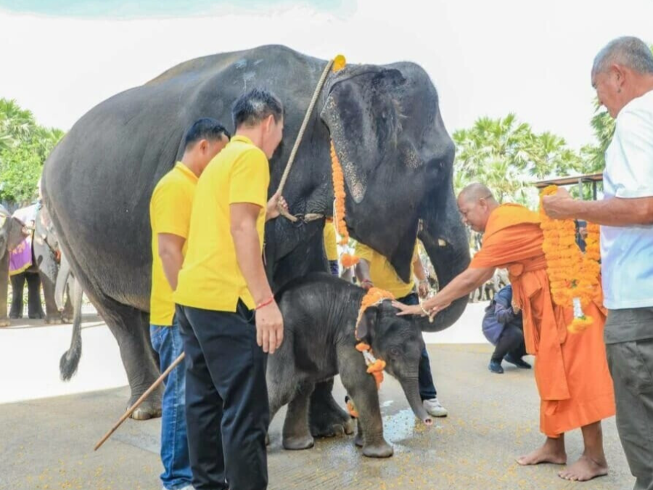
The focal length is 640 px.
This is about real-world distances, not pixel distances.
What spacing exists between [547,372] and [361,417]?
1027 mm

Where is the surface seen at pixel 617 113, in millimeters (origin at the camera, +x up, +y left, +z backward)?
(461, -1021, -2274)

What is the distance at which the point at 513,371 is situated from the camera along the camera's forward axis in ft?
20.9

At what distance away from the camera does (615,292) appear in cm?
223

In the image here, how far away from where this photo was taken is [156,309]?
10.5 ft

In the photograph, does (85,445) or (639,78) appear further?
(85,445)

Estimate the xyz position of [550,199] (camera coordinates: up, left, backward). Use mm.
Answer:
(165, -808, -2340)

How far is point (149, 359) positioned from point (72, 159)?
158 centimetres

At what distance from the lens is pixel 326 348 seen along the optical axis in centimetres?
383

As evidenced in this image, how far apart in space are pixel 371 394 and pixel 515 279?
1.02 meters

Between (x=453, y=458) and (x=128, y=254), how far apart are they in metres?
2.35

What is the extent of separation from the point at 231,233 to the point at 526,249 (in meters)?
1.79

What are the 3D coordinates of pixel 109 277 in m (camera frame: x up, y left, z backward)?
(-0.23, 1.50, -4.46)

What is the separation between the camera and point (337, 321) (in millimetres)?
3788

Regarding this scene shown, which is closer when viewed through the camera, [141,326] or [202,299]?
[202,299]

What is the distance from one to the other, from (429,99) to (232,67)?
1.20 metres

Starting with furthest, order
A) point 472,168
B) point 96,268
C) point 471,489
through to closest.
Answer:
point 472,168
point 96,268
point 471,489

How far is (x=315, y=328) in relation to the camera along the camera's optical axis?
3792mm

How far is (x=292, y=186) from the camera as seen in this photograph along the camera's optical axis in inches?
145

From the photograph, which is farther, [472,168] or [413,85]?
[472,168]

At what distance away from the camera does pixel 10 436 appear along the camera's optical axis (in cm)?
409

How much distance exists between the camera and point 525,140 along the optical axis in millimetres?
31138

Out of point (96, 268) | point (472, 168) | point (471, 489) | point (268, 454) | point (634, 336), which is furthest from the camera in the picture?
point (472, 168)
